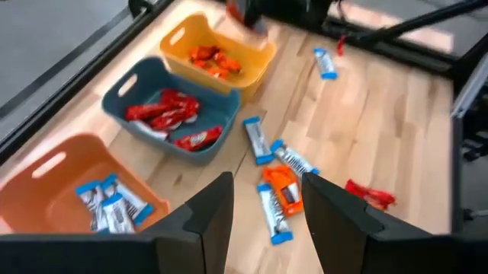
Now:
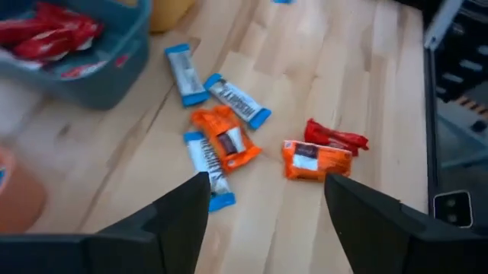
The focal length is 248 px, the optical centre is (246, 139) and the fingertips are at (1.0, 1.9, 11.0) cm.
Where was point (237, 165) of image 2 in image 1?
[295, 212]
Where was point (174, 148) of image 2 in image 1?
[250, 196]
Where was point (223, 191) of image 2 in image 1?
[284, 230]
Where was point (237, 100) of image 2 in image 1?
[294, 161]
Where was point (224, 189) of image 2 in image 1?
[285, 228]
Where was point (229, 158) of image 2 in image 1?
[289, 206]
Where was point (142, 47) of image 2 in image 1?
[232, 124]
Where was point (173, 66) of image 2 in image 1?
[249, 134]
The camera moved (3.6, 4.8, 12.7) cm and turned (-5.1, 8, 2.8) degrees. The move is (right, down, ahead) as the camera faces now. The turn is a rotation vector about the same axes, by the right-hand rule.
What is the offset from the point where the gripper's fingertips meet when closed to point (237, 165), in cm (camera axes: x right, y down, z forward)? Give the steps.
Same point in image 1: (295, 212)
Lens distortion: small
Corrected for the turn = (295, 212) rotated by (5.1, -8, -2.8) degrees = (262, 186)
Parallax in x = 262 - 237 = 25 px
Pixels from centre = 262 - 246 = 16 px
Depth = (focal length * move right - pixels from centre * move ahead) / parallax = (248 * 3.6 - 16 * 12.7) / 25 = (892.8 - 203.2) / 25 = 689.6 / 25 = 27.6 cm
Right of the camera = (x - centre x) * depth / focal length = (237 - 246) * 27.6 / 248 = -1.0 cm
Down from the camera = (y - centre y) * depth / focal length = (165 - 139) * 27.6 / 248 = 2.9 cm
From the fingertips = (right, down, depth) - fingertips = (-1.0, 2.9, 27.6) - (1.0, 1.9, 11.0) = (-2.0, 1.0, 16.6) cm
Would closing now pinch that exact spot? no
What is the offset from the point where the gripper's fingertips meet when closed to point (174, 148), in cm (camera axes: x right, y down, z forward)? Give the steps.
Same point in image 1: (250, 196)
Lens distortion: small
Corrected for the turn = (250, 196) rotated by (5.1, -8, -2.8) degrees = (218, 174)
Parallax in x = 218 - 174 = 44 px
Pixels from centre = 218 - 246 = -28 px
Depth = (focal length * move right - pixels from centre * move ahead) / parallax = (248 * 3.6 - (-28) * 12.7) / 44 = (892.8 - (-355.6)) / 44 = 1248.4 / 44 = 28.4 cm
Right of the camera = (x - centre x) * depth / focal length = (174 - 246) * 28.4 / 248 = -8.2 cm
Down from the camera = (y - centre y) * depth / focal length = (148 - 139) * 28.4 / 248 = 1.0 cm
From the fingertips = (right, down, depth) - fingertips = (-8.2, 1.0, 28.4) - (1.0, 1.9, 11.0) = (-9.2, -0.9, 17.4) cm
Would closing now pinch that exact spot? no
